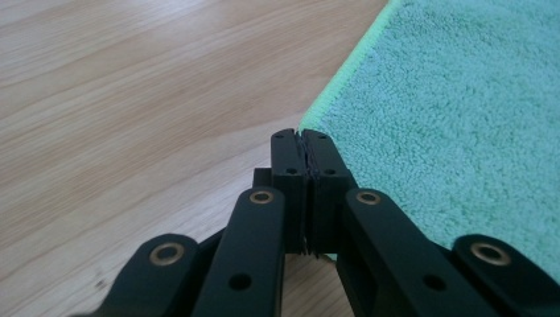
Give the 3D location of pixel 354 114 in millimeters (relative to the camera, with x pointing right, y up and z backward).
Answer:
(30, 18, -116)

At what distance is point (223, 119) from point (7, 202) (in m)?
0.083

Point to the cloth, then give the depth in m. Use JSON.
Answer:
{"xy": [464, 119], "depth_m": 0.119}

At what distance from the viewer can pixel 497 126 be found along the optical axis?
119mm

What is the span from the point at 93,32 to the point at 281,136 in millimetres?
109

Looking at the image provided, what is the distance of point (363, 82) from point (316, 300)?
9.0cm

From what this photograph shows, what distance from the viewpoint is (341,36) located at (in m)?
0.147

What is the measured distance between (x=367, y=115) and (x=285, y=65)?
4.7 centimetres

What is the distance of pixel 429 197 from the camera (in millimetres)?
101

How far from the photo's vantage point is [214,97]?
12.7 cm

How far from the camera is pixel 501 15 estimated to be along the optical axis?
0.158 meters

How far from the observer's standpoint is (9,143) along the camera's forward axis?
11.1 cm

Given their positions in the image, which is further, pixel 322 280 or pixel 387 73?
pixel 387 73

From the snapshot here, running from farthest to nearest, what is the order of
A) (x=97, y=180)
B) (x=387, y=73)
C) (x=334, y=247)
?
(x=387, y=73), (x=97, y=180), (x=334, y=247)

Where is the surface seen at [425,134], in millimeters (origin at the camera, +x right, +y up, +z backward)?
(58, 10, -114)

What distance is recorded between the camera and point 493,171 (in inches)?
4.22

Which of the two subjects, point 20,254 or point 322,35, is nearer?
point 20,254

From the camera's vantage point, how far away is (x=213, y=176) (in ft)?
0.369
